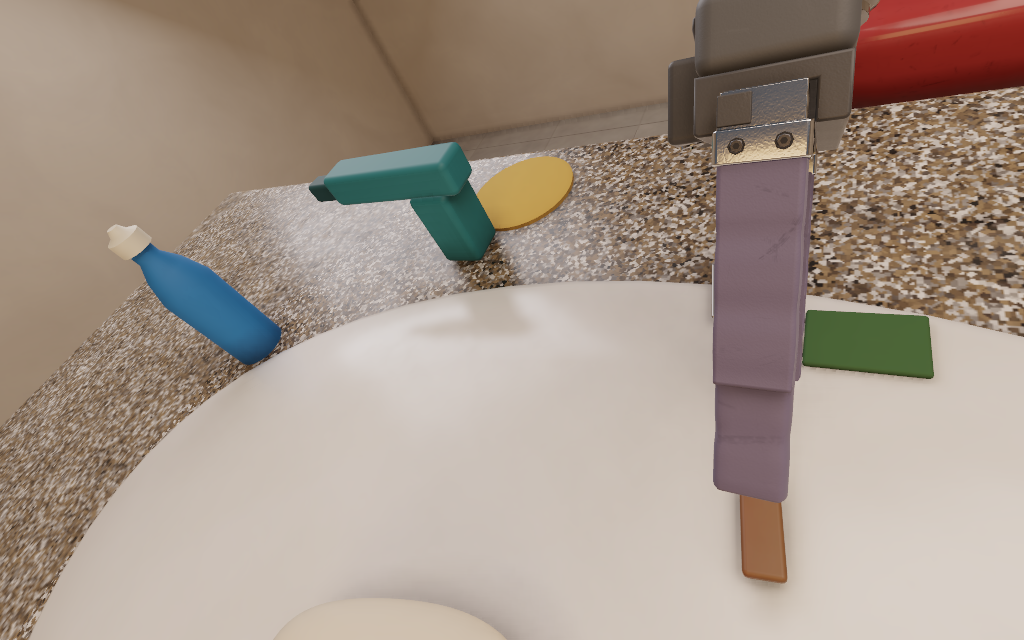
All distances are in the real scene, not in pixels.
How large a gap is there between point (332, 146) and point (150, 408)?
6.438ft

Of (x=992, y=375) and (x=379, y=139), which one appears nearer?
(x=992, y=375)

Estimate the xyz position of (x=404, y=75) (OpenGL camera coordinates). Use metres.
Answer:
(-0.582, 1.324, -2.638)

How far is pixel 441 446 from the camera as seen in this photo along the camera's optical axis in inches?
16.19

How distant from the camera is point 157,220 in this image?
1748 mm

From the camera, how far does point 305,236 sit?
0.825m

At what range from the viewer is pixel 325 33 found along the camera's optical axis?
2278 mm

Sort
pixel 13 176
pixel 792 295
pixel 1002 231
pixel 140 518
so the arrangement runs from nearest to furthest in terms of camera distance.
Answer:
pixel 792 295 < pixel 1002 231 < pixel 140 518 < pixel 13 176

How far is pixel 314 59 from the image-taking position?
2.238 m

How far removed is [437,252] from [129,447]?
47.6 centimetres

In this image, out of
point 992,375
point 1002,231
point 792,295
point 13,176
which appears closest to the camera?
point 792,295

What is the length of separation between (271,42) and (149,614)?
2287 millimetres

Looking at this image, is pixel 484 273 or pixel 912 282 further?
pixel 484 273

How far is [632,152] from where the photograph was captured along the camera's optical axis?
609mm

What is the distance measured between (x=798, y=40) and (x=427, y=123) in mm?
2960

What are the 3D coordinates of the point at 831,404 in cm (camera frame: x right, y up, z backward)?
(20.5, -5.4, -31.2)

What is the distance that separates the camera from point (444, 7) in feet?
7.379

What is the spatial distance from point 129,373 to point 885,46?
1155mm

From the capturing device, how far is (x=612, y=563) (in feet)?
0.997

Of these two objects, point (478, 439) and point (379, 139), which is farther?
point (379, 139)

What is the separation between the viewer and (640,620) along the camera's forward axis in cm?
28.0

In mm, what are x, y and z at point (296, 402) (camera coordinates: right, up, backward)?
(-232, -89, -523)

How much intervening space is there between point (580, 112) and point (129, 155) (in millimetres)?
1875
